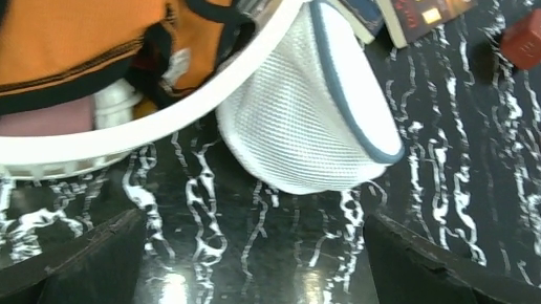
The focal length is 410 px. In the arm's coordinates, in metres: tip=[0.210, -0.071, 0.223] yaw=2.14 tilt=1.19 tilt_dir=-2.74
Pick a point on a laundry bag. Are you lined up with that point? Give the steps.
Laundry bag: at (307, 125)
Where the gripper would land if lowered straight down: (154, 255)
Gap right in the picture ≈ 0.101 m
Gap up in the picture ≈ 0.104 m
Picture right, in the arm's axes = (cos(yaw), sin(yaw)) = (cos(2.14), sin(2.14)) = (-0.539, 0.842)
Picture up, in the arm's axes = (-sin(yaw), cos(yaw)) = (-0.842, -0.539)
Move = gap right * picture right + gap up * picture up = 0.101 * (-0.539, 0.842) + 0.104 * (-0.842, -0.539) = (-0.142, 0.029) m
New position = tip + move = (0.210, -0.071) + (-0.142, 0.029) = (0.068, -0.042) m
Distance to move = sqrt((-0.142)^2 + 0.029^2) = 0.145 m
Lined up (within 0.02 m)? 0.145 >= 0.02, so no
